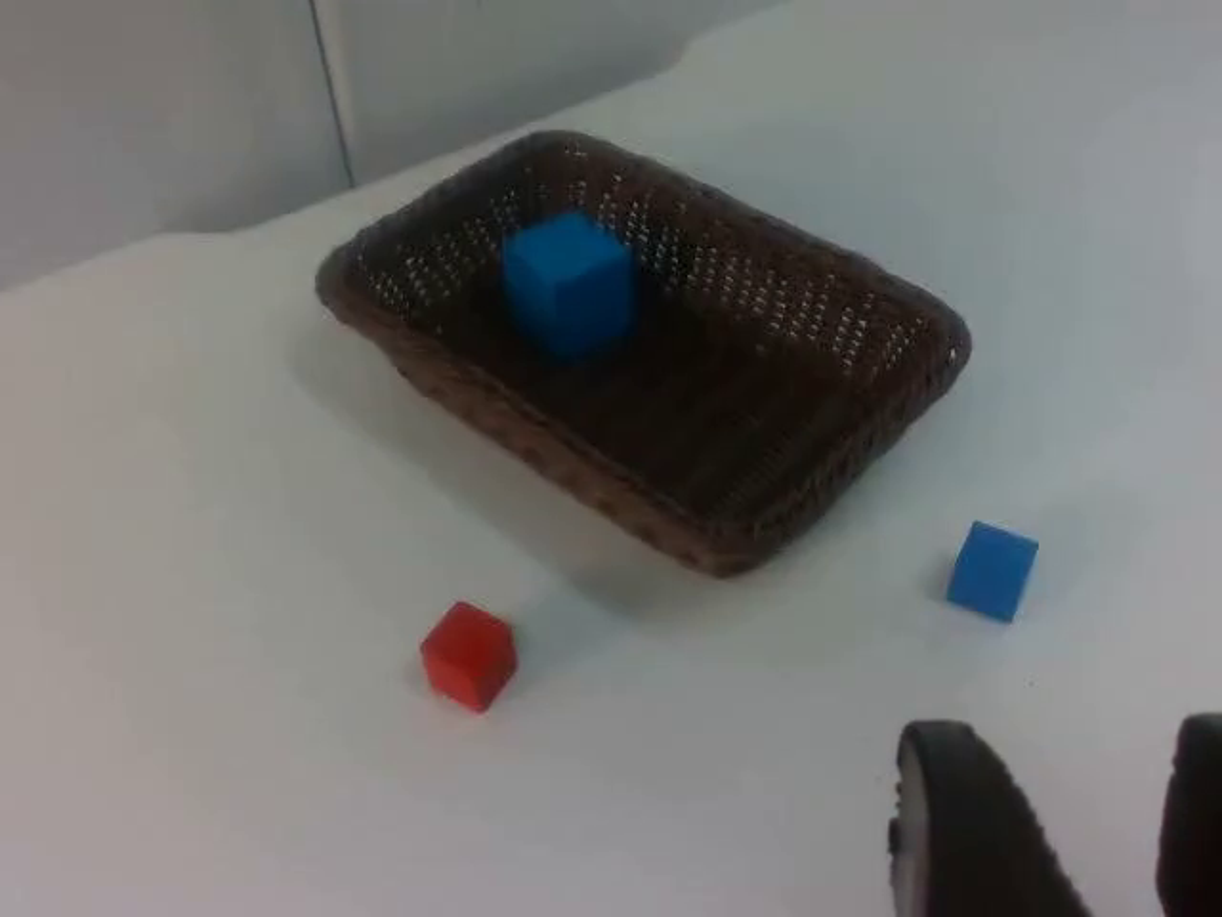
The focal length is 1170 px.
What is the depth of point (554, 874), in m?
0.441
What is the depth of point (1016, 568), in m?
0.506
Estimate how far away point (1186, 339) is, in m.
0.652
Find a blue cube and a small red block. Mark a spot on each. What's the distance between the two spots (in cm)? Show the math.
Blue cube: at (995, 562), depth: about 50.9 cm
Small red block: at (468, 654), depth: about 47.6 cm
Gap across the image: about 22.7 cm
Depth gap = 50.9 - 47.6 = 3.3 cm
Straight-line distance = sqrt(gap across the image^2 + depth gap^2) = sqrt(22.7^2 + 3.3^2) = 22.9 cm
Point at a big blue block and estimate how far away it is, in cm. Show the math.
Position in the image: (566, 268)
Opposite edges: (546, 222), (597, 348)
Apparent size = sqrt((597 - 546)^2 + (348 - 222)^2) = 136 px
Real size: about 7.0 cm
Depth = focal length * real size / apparent size = 1170 * 7.0 / 136 = 60.2 cm
